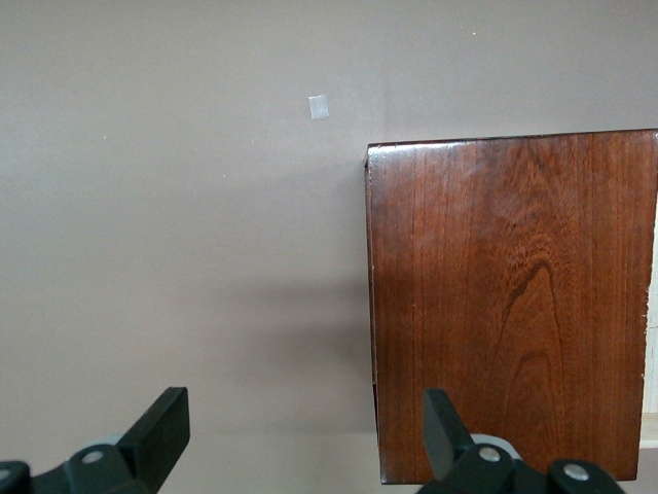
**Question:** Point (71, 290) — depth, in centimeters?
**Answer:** Depth: 61.6 cm.

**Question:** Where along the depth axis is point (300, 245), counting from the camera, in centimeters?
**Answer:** 58.9 cm.

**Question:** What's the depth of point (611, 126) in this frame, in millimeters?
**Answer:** Close to 544 mm.

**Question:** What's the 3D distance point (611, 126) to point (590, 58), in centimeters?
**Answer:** Roughly 9.6 cm in a straight line.

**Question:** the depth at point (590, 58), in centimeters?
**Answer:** About 53.2 cm.

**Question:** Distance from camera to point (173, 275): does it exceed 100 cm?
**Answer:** No

